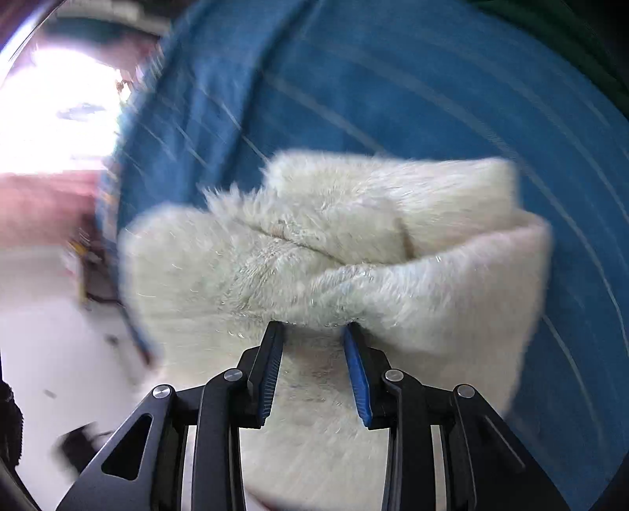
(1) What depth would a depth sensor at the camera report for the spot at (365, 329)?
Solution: In camera coordinates, the spot at (365, 329) has a depth of 102mm.
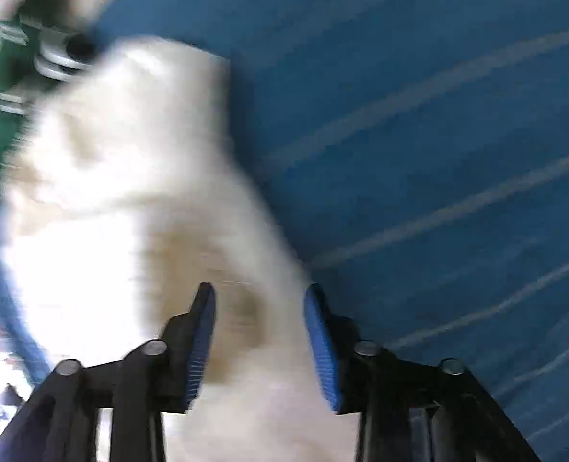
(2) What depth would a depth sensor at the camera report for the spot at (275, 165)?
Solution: In camera coordinates, the spot at (275, 165) has a depth of 152mm.
